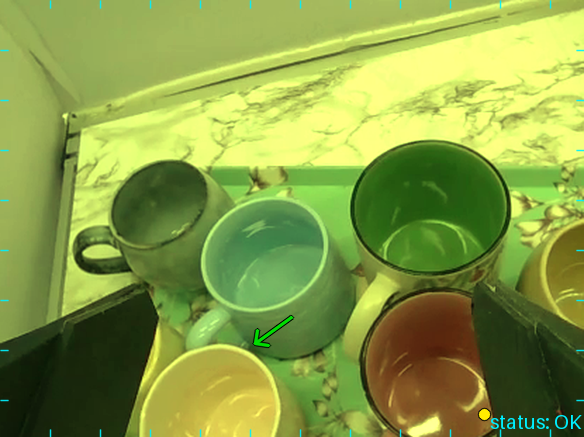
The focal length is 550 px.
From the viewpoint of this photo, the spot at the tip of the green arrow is 412 mm away.
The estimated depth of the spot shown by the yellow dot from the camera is 365 mm.
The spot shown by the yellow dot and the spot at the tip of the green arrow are 171 mm apart.
